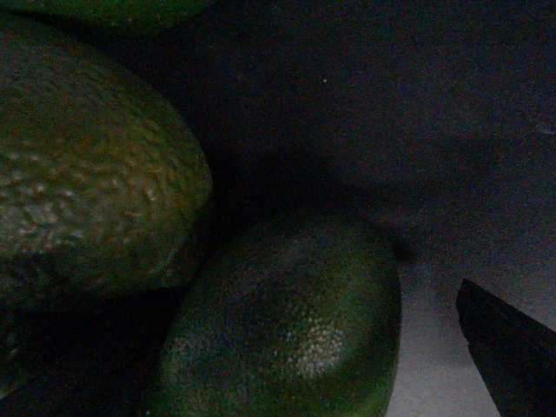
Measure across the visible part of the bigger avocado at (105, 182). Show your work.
Actual size ~ 5.2 cm
Opposite edges: (105, 58), (105, 295)
Size in pixels = 295 - 58 = 237 px
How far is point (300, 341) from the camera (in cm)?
6.7
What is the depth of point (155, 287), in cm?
8.3
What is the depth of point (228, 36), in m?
0.12
